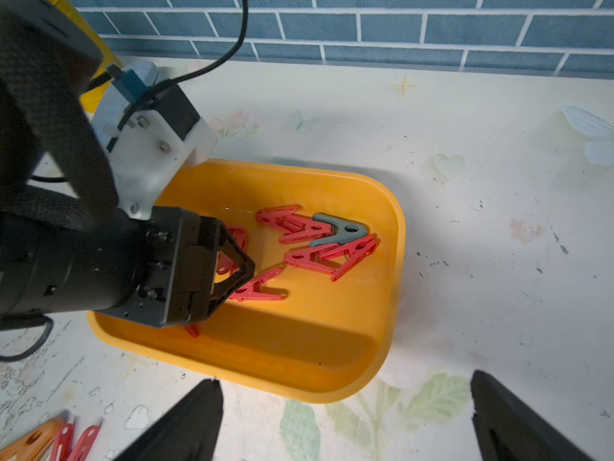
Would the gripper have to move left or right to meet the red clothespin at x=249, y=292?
Left
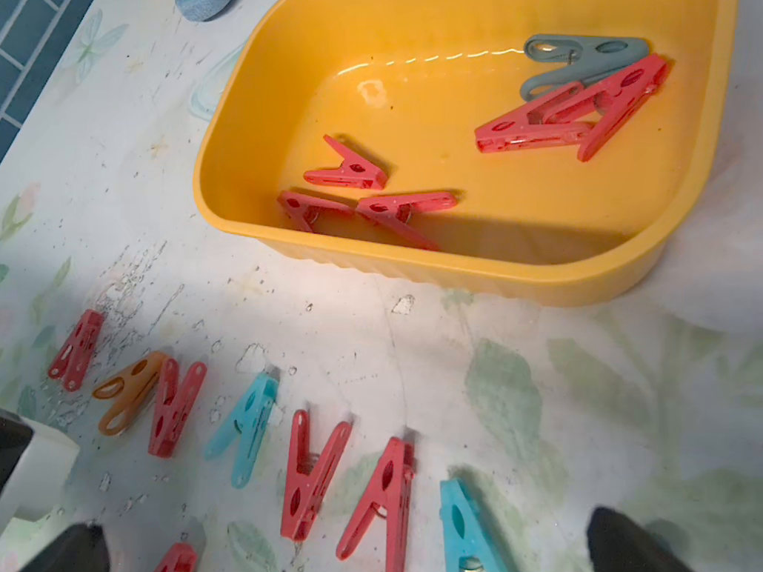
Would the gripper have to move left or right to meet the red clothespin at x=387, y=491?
Right
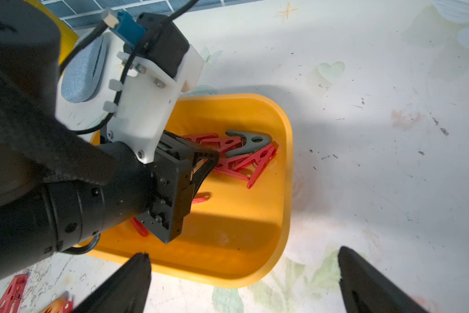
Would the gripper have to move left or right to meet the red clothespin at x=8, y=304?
Left
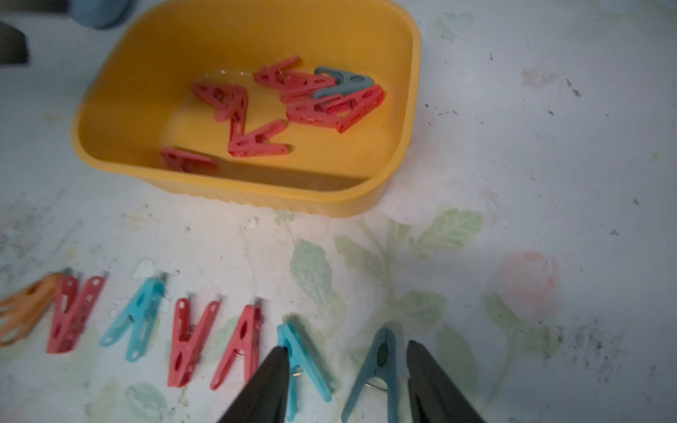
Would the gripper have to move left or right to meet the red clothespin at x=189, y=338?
Left
